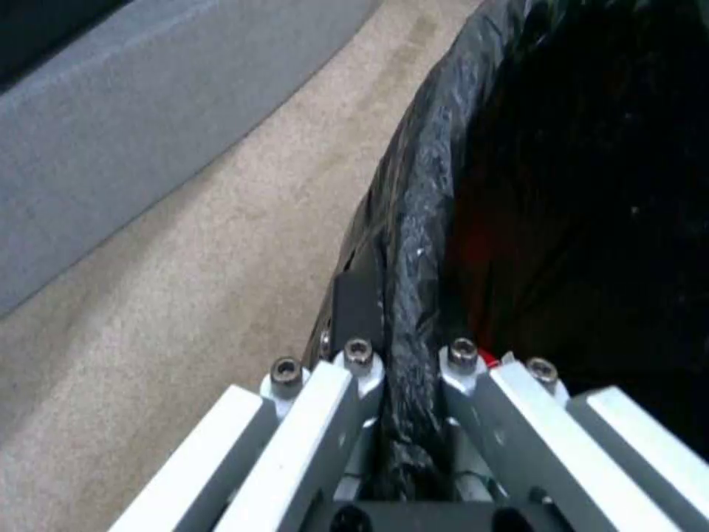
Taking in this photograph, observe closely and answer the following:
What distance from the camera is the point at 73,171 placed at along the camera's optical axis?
1.215 ft

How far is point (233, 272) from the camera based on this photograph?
0.451 metres

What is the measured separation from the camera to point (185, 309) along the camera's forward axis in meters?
0.423

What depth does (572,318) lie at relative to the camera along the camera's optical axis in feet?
0.800

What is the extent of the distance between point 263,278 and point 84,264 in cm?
21.3

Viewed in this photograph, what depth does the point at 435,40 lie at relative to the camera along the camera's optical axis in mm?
721

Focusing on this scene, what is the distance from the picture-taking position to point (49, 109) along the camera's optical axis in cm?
32.8

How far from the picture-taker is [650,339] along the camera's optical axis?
0.213 m

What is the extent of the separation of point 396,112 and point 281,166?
21.8 centimetres

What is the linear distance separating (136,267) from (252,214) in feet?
0.488

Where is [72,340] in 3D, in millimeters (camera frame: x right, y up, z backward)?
(-312, -63, -393)

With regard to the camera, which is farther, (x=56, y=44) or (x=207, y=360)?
(x=207, y=360)

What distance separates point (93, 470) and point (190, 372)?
107mm

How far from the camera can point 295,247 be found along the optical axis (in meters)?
0.476

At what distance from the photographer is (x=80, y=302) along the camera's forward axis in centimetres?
41.1

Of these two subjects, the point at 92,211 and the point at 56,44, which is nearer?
the point at 56,44

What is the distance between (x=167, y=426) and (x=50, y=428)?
0.367ft

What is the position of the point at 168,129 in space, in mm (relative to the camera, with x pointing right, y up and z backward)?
(-227, 123, -436)

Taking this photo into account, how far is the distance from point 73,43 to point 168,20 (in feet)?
0.293

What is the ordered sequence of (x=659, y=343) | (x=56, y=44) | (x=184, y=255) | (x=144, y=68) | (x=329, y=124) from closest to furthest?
(x=659, y=343) < (x=56, y=44) < (x=144, y=68) < (x=184, y=255) < (x=329, y=124)

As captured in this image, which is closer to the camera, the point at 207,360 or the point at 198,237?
the point at 207,360

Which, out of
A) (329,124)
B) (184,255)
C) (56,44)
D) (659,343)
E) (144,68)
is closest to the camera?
(659,343)

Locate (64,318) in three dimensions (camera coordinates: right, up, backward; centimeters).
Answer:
(-32.7, -4.5, -40.2)
